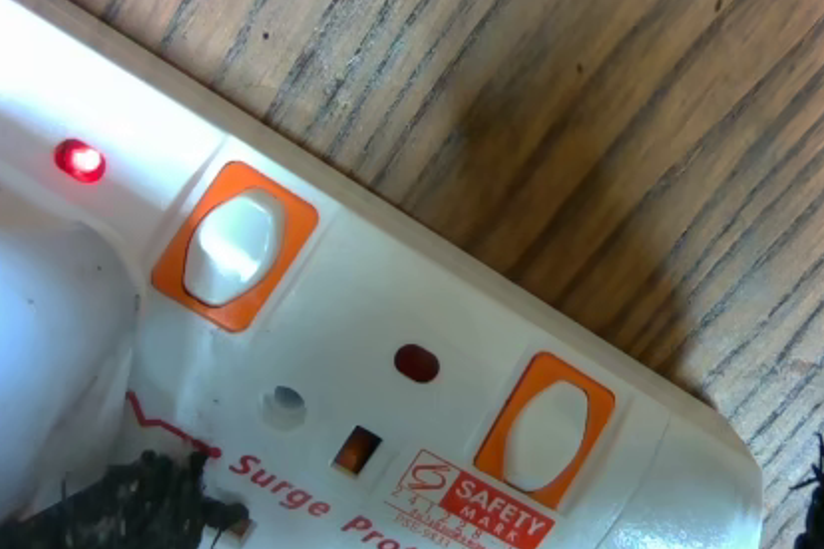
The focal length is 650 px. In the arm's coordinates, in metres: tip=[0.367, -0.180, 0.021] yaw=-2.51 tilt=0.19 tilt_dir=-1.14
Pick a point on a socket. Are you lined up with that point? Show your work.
Socket: pixel (375, 398)
Going straight down, the gripper lands at: (503, 464)
Error right in the picture: about -0.020 m
Error up in the picture: about 0.011 m
Picture right, in the arm's axes = (cos(yaw), sin(yaw)) = (cos(-2.51), sin(-2.51)) = (-0.807, -0.590)
Picture up, in the arm's axes = (-sin(yaw), cos(yaw)) = (0.590, -0.807)
Move = error right * picture right + error up * picture up = -0.020 * (-0.807, -0.590) + 0.011 * (0.590, -0.807) = (0.023, 0.003) m
New position = tip + move = (0.367, -0.180) + (0.023, 0.003) = (0.390, -0.177) m
Distance to move = sqrt(0.023^2 + 0.003^2) = 0.023 m
Lined up (within 0.02 m)? 0.023 >= 0.02, so no
